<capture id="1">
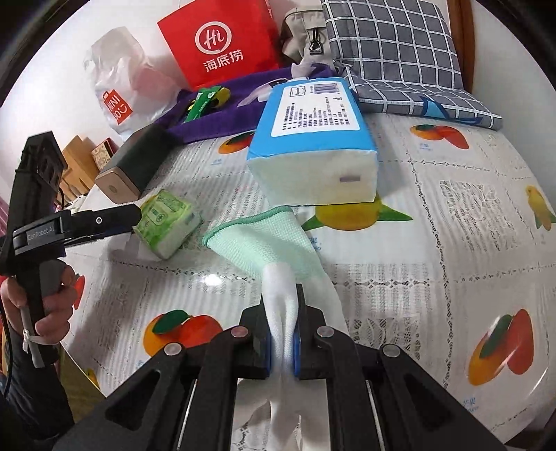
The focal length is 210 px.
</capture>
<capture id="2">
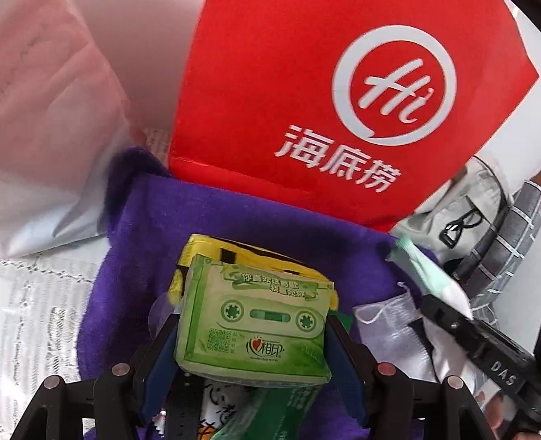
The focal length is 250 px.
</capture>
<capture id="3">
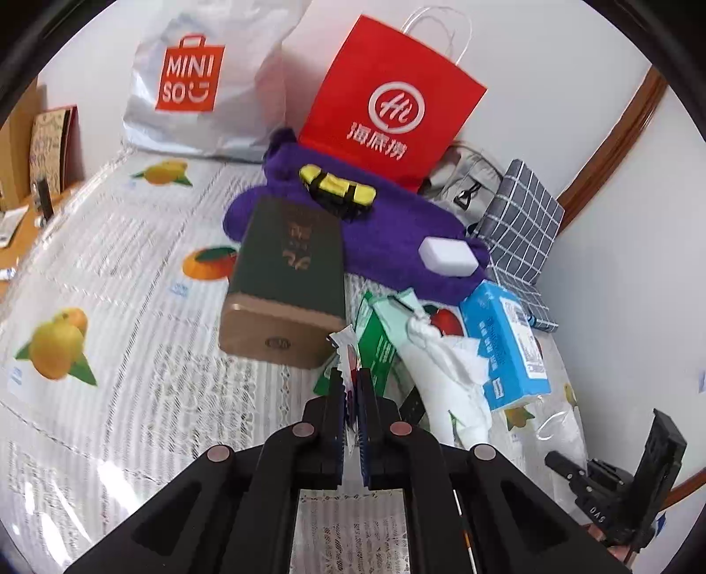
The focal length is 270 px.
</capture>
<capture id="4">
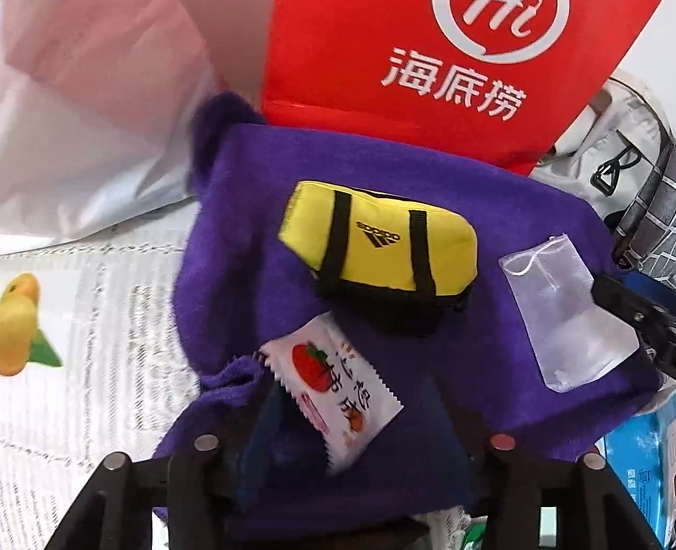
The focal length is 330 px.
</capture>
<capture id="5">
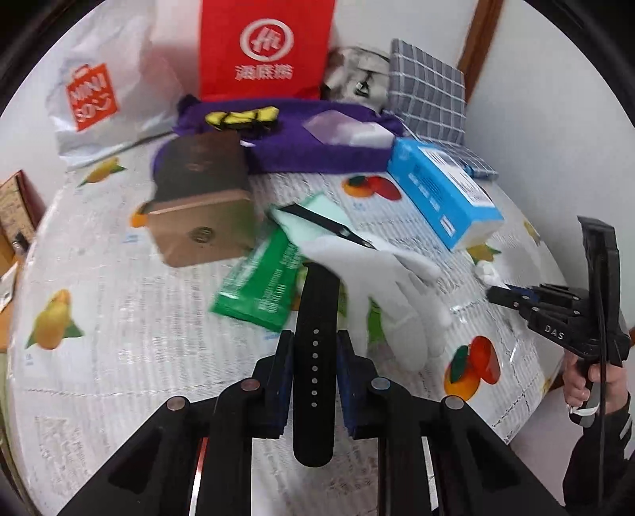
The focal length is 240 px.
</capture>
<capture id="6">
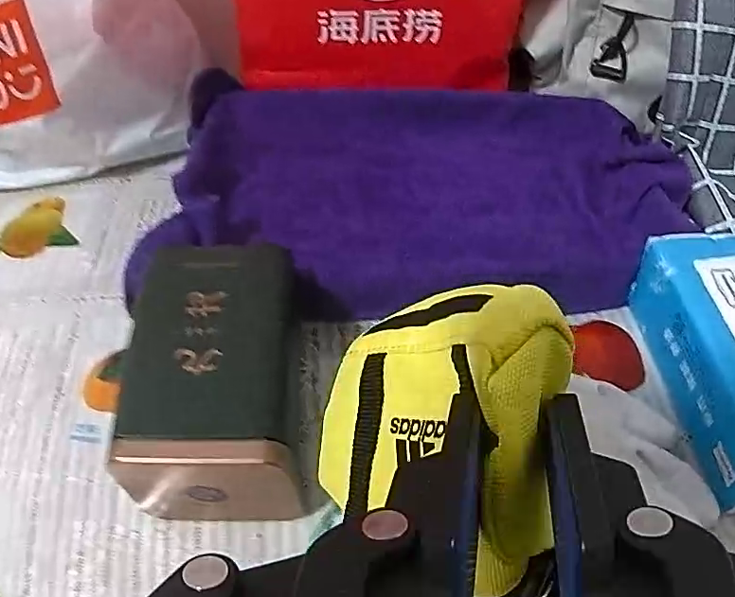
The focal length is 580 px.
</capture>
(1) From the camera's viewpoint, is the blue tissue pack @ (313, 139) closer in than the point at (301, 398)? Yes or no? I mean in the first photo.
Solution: no
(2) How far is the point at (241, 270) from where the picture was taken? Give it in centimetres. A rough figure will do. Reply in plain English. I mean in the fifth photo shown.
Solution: 19 cm from the camera.
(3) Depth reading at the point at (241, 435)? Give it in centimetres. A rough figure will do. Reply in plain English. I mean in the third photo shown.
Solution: It's 16 cm away.
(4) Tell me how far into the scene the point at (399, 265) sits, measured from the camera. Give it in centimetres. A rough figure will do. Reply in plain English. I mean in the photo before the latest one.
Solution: Its depth is about 17 cm.
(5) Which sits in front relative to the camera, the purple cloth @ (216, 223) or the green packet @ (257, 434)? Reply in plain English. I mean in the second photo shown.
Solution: The nearer one is the green packet.
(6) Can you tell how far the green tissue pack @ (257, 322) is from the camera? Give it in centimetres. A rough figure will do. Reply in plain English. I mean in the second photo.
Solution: The camera is 10 cm from the green tissue pack @ (257, 322).
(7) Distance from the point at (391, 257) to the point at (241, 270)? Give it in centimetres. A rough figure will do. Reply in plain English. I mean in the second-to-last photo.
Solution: About 12 cm, straight-line.
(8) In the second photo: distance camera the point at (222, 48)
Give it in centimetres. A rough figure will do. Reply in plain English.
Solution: 10 cm or so.
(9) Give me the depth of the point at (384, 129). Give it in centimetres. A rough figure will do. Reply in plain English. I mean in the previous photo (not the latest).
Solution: Estimated at 33 cm.
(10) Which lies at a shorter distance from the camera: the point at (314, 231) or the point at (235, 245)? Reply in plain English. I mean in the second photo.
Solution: Pretty sure it's the point at (235, 245).
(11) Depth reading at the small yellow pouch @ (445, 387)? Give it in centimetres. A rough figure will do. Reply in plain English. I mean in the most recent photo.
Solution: It's about 11 cm away.
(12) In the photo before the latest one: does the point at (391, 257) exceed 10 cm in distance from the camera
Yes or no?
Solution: yes
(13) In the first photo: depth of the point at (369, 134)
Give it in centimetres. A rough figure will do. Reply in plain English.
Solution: 13 cm from the camera.
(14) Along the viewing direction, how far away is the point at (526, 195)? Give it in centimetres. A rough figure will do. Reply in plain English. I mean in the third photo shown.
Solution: Its depth is about 40 cm.
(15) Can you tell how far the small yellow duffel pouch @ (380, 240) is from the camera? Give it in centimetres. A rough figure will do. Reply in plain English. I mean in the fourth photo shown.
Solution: 18 cm.
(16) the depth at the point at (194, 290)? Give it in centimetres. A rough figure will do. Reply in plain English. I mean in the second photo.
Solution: 10 cm, roughly.
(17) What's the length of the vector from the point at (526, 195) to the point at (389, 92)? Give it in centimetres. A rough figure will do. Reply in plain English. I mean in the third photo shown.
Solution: Around 31 cm, point to point.
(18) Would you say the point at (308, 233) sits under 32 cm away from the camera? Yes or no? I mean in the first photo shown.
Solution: yes
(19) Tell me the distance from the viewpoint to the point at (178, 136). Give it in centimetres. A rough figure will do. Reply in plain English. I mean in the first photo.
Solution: That's 30 cm.
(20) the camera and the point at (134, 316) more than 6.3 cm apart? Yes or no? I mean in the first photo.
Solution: yes
